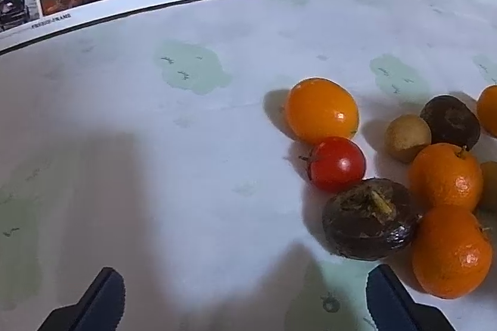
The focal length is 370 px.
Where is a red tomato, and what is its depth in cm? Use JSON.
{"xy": [336, 162], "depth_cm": 16.5}
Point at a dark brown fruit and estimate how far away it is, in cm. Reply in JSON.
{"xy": [373, 218], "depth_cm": 13.6}
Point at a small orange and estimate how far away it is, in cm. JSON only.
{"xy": [452, 253], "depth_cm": 12.0}
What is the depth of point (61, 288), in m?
0.134
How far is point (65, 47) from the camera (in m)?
0.260
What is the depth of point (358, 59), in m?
0.264
